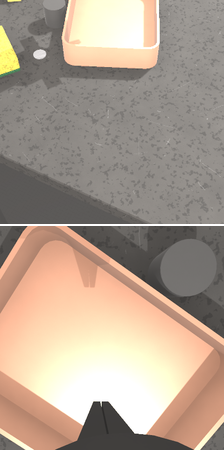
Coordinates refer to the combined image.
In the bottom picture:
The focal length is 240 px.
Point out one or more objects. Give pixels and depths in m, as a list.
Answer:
- cylinder (183, 269): 0.196 m
- bin (87, 351): 0.244 m

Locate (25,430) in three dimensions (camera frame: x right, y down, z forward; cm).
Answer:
(-8.2, 8.9, 22.0)

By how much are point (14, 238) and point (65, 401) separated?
0.174 metres

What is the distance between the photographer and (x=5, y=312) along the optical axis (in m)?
0.231

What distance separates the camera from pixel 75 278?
23.2 cm

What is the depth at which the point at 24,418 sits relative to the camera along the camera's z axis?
23.5 centimetres

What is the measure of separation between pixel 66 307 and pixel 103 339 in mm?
50

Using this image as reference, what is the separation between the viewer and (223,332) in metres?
0.255

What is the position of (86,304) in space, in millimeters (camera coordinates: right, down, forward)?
(-26, -34, 237)

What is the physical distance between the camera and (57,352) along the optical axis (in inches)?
9.50

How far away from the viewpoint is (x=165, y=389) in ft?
0.840

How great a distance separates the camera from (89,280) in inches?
9.18

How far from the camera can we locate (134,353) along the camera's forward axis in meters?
0.248

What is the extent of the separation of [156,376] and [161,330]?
4.8 centimetres
